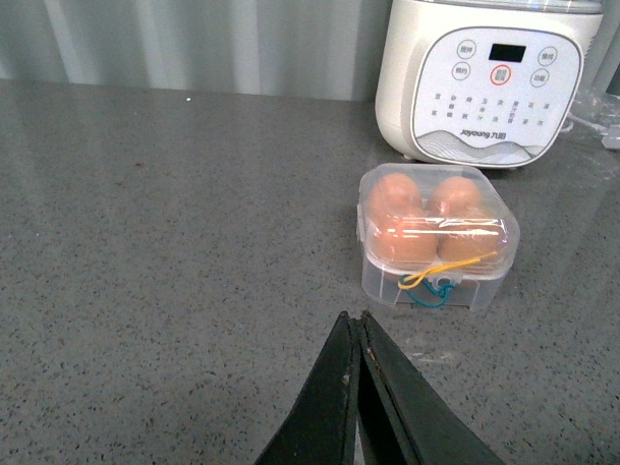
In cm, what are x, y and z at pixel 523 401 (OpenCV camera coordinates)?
(12.2, 9.6, 22.7)

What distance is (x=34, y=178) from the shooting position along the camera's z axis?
0.419 m

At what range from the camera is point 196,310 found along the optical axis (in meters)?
0.273

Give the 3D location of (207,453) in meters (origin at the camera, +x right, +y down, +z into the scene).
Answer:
(-0.050, 0.108, 0.195)

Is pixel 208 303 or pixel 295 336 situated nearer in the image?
pixel 295 336

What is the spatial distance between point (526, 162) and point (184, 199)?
36.4 cm

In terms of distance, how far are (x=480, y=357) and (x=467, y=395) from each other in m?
0.032

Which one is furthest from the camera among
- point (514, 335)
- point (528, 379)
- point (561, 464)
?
point (514, 335)

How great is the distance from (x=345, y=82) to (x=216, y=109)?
0.221 meters

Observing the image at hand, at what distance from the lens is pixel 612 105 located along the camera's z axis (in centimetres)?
57.9

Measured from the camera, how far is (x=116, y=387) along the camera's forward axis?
223 millimetres

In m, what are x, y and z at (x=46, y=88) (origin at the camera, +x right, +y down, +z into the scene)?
(-0.446, -0.244, 0.688)

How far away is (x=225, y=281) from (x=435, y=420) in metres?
0.250

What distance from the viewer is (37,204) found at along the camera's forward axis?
0.380 meters

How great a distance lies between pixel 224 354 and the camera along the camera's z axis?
0.802 ft

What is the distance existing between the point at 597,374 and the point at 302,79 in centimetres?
59.7

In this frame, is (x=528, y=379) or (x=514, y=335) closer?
(x=528, y=379)

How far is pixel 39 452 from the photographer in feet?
0.632

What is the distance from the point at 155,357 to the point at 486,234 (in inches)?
8.56

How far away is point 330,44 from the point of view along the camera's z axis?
0.658 meters

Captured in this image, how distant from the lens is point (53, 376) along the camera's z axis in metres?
0.227

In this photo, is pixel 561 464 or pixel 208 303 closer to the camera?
pixel 561 464

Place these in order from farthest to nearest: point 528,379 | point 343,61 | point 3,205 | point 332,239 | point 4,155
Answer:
point 343,61
point 4,155
point 3,205
point 332,239
point 528,379
